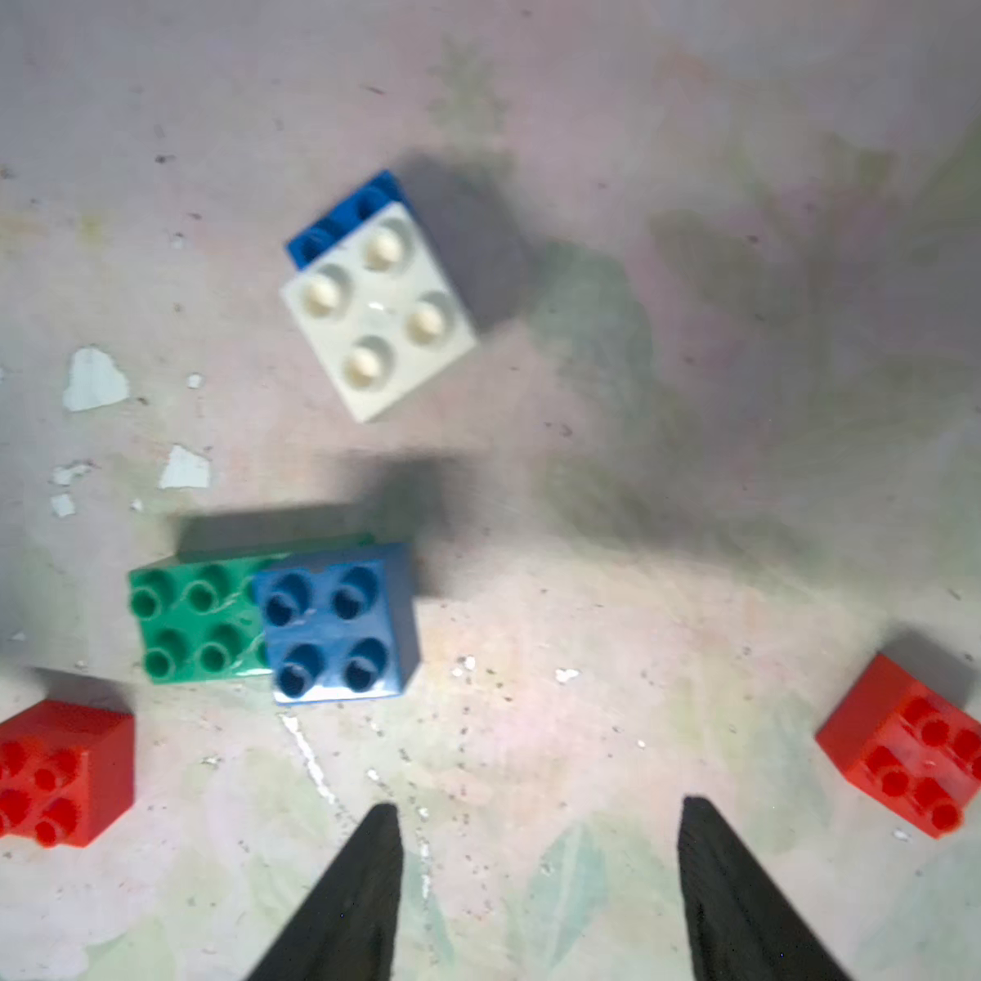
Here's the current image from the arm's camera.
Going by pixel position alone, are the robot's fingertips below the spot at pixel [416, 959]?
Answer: No.
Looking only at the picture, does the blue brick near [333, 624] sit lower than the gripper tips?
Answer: No.
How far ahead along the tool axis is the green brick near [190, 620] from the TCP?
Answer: 6.2 centimetres more.
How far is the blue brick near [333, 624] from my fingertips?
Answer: That's about 6.4 centimetres.
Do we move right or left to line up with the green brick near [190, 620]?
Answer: Easy: left.
